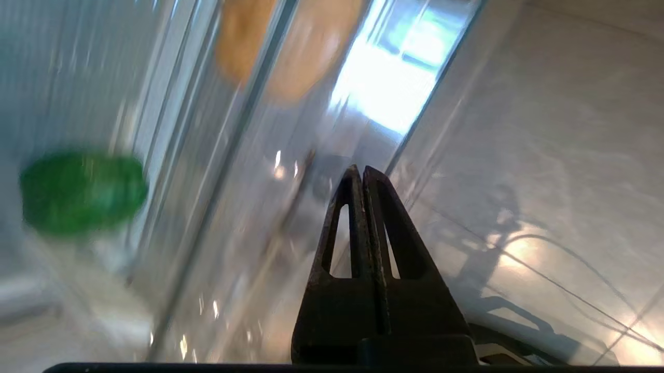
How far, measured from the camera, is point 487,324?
1.049 meters

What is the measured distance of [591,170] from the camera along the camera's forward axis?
888 mm

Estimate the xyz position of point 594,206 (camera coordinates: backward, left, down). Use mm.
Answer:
(-895, -702, 58)

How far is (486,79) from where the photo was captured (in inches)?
36.96

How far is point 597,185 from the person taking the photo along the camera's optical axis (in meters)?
0.885

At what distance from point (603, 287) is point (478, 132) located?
53.9 centimetres

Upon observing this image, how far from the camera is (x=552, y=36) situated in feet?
2.861

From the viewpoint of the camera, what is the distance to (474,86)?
0.953 meters

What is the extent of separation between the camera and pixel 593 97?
863 mm

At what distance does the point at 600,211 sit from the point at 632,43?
1.376ft

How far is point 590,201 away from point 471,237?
1.048 ft

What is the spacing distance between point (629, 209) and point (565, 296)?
0.941ft

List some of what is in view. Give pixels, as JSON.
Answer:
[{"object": "tan potato", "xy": [290, 47]}, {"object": "bell pepper", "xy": [82, 190]}]

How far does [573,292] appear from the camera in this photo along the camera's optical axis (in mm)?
939

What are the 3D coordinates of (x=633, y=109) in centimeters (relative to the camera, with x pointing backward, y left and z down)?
(-83.2, -75.0, -18.7)
